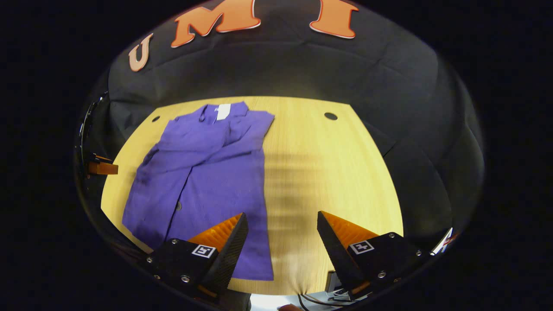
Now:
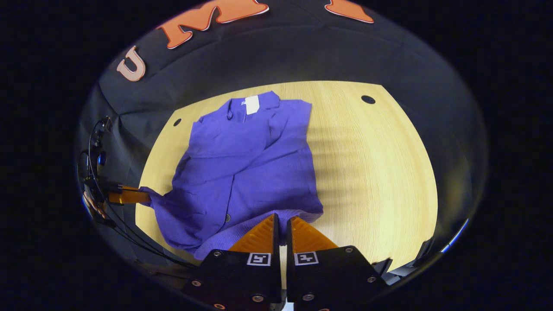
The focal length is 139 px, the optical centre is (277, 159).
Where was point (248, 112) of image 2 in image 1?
[218, 117]
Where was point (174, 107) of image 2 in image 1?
[157, 105]
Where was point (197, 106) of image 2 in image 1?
[177, 106]
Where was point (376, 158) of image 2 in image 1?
[328, 166]
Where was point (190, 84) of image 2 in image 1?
[176, 85]
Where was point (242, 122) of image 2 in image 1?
[211, 124]
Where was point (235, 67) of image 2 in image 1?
[218, 75]
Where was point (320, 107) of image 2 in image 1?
[283, 119]
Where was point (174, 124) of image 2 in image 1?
[153, 120]
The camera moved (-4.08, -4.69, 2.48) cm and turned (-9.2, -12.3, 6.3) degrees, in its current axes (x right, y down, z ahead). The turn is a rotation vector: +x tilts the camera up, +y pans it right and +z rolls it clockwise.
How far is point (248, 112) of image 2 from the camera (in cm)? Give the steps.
Match in image 1: (218, 117)
Lens distortion: too large to triangulate
Depth by eye ≈ 42.6 cm
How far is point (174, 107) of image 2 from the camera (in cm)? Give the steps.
Match in image 1: (157, 105)
Lens distortion: too large to triangulate
Depth by eye ≈ 56.3 cm
